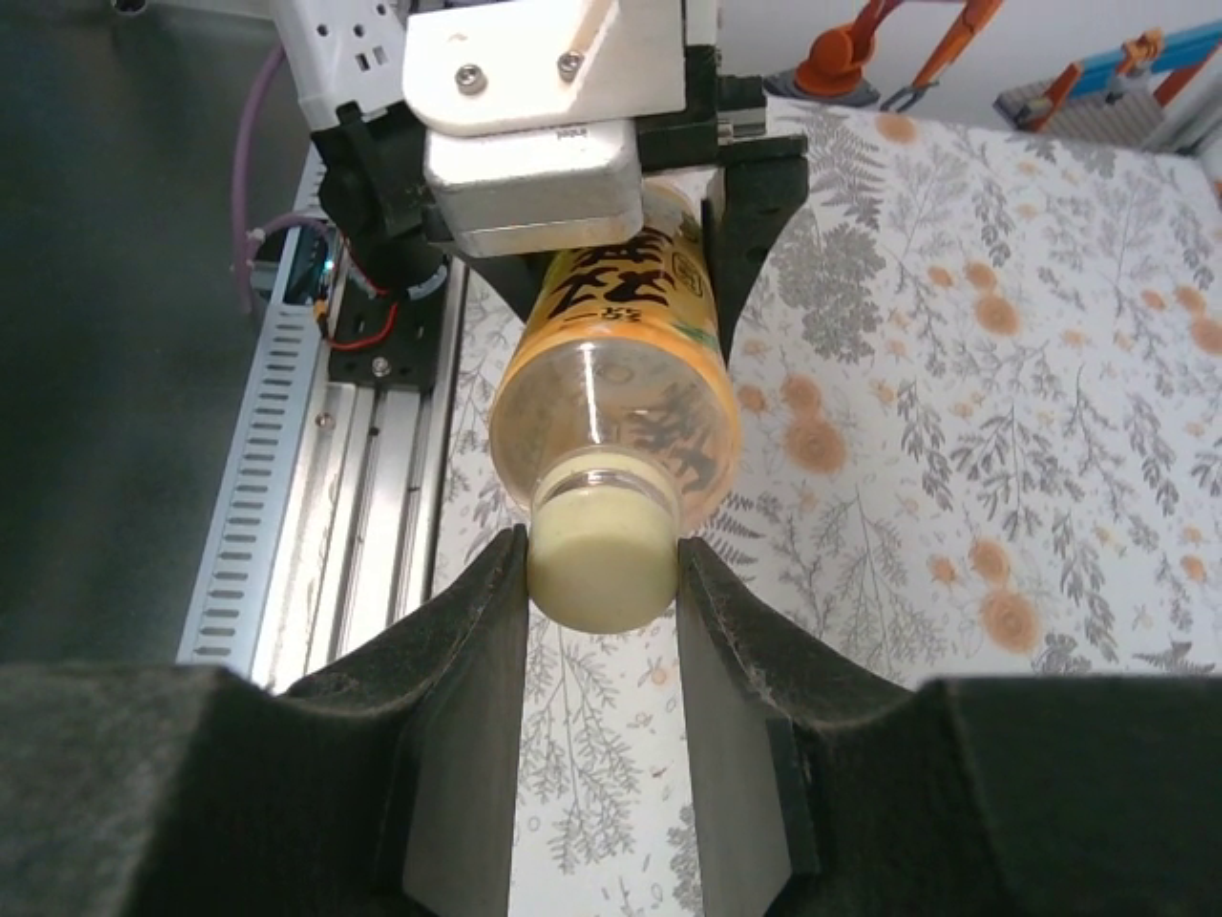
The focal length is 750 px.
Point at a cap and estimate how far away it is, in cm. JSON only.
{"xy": [604, 520], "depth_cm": 13.8}
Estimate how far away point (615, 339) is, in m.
0.166
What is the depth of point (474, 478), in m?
0.487
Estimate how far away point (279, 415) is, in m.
0.487
